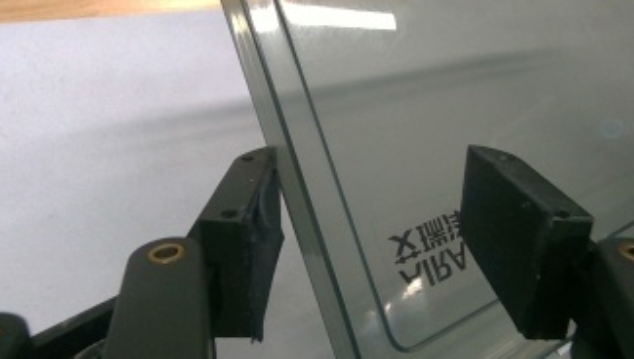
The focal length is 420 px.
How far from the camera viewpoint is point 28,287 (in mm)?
113

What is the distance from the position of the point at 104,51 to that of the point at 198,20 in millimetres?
41

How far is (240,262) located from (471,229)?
0.06 metres

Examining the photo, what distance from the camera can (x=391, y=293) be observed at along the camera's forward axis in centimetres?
12.2

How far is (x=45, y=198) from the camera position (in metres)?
0.13

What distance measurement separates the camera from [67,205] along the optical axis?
0.13m

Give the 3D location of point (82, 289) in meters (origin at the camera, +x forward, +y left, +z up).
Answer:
(0.116, 0.063, -0.030)

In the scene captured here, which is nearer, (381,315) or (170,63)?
(381,315)

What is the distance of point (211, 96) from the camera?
0.531 feet

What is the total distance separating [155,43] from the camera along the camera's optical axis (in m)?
0.17

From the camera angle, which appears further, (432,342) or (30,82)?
(30,82)

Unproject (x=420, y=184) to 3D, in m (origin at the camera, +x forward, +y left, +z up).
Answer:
(0.156, -0.038, -0.002)

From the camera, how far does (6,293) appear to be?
11.1 centimetres

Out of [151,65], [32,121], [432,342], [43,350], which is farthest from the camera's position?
[151,65]

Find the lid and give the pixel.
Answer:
(461,88)

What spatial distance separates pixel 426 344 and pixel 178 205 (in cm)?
8.5

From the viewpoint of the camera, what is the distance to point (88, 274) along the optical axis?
118 millimetres

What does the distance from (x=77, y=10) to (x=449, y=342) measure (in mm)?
209
